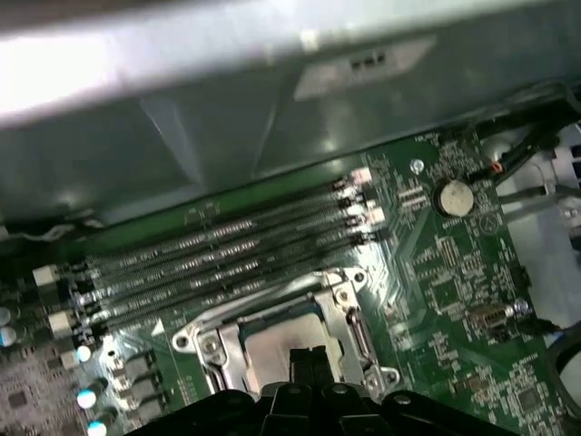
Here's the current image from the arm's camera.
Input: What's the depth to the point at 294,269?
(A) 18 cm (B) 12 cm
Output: A
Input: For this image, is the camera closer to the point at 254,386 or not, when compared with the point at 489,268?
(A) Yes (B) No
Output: A
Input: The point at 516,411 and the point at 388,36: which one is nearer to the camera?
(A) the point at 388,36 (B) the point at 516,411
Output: A
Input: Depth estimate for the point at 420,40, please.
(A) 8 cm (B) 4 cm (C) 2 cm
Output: A
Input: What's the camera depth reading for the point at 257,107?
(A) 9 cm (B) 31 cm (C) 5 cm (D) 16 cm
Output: A
